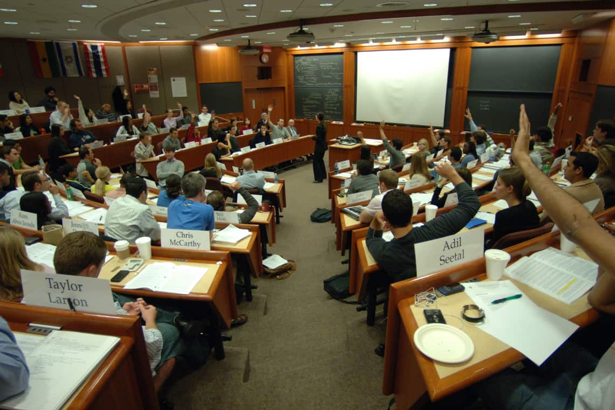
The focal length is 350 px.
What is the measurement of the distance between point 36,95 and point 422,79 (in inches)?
420

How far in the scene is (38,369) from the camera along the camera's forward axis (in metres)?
1.33

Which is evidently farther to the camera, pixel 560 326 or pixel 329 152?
pixel 329 152

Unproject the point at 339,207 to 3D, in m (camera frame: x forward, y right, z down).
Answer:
(4.06, 0.37, 0.03)

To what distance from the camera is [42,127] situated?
8.32 metres

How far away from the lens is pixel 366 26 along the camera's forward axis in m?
7.30

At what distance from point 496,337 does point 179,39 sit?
36.1 feet

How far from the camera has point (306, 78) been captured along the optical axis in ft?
41.5

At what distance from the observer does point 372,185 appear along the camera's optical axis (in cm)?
429

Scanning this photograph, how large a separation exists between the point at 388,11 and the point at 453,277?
18.7 ft

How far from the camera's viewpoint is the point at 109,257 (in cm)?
268

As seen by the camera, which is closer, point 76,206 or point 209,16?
point 76,206

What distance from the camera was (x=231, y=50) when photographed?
38.6ft

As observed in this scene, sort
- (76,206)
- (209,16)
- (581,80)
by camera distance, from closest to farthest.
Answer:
1. (76,206)
2. (209,16)
3. (581,80)

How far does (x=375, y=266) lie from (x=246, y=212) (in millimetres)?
1604

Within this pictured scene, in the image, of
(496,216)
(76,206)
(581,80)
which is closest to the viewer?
(496,216)

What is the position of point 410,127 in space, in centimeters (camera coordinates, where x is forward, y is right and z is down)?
(1078, 318, -241)

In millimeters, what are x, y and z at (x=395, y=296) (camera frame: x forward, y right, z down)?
(1794, 451, 473)

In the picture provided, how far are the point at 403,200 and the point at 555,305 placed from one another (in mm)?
916

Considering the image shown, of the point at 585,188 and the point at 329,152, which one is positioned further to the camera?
the point at 329,152

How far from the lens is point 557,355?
1.74 m

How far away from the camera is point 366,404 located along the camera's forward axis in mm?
2377

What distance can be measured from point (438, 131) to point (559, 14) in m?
2.82
